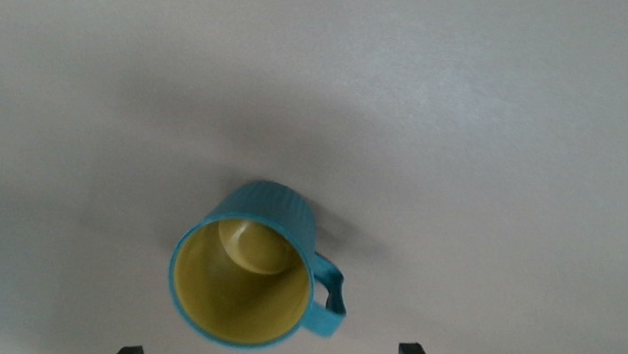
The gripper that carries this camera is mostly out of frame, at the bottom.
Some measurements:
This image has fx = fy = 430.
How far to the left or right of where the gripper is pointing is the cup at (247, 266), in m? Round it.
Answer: left by 0.03
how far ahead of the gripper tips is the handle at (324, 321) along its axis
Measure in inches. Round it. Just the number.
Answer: 4
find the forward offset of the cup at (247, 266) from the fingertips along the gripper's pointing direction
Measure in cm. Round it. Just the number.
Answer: 17
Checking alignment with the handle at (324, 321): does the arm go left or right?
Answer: right
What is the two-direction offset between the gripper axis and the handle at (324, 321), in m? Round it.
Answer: right by 0.03 and down by 0.03
